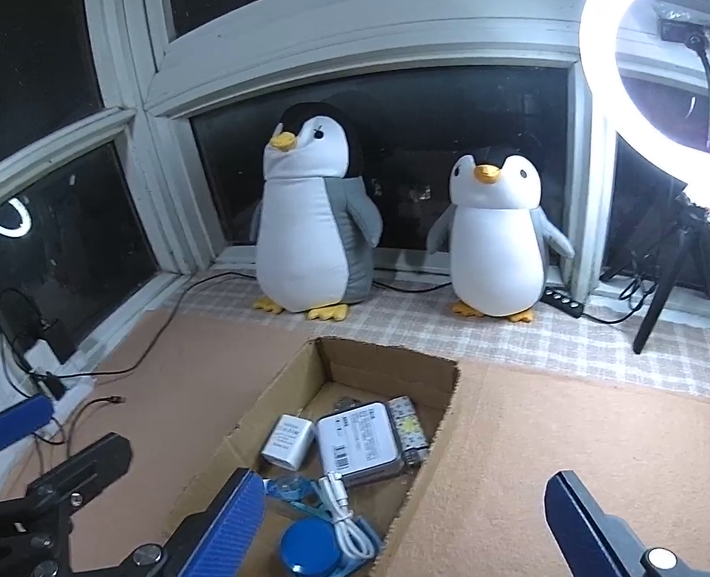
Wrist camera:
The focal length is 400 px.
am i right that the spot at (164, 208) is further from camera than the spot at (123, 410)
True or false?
True.
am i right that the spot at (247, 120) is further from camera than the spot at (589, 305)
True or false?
True.
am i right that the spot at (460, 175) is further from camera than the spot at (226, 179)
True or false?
False.
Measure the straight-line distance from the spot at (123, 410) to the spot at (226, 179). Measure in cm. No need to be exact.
46 cm.
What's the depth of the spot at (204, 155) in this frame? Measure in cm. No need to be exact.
72 cm.
